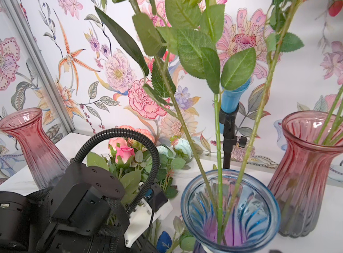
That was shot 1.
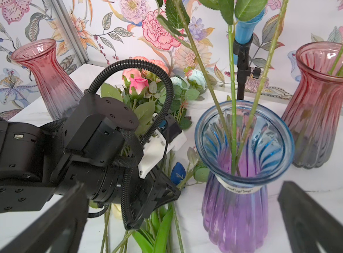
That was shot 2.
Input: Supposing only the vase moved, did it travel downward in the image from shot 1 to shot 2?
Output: No.
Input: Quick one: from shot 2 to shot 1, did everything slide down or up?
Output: Down.
